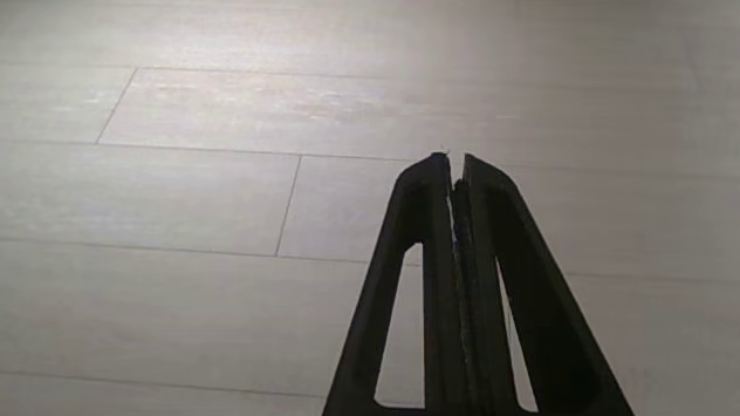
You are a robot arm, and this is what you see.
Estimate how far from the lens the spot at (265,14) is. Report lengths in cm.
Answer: 139.1cm.
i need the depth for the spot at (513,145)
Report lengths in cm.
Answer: 112.2cm.
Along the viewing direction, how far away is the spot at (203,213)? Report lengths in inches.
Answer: 41.0in.
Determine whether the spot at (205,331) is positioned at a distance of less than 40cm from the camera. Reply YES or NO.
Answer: NO.
